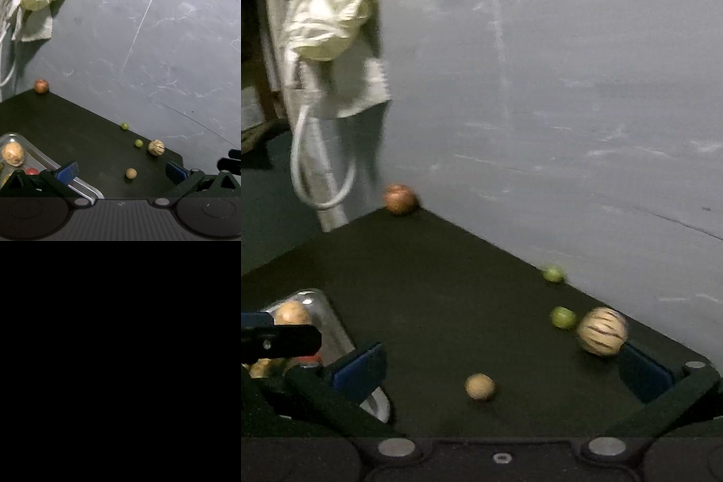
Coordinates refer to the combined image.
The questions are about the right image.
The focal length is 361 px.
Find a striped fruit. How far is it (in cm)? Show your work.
Location: (602, 331)
Endpoints: (589, 352), (615, 311)
Apparent size = √((615 − 589)² + (352 − 311)²) = 49 px
True size ≈ 5.3 cm
Depth = focal length × true size / apparent size = 361 × 5.3 / 49 = 39.0 cm
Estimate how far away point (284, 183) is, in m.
1.14
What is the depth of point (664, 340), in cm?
39.2
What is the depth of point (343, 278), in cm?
55.5
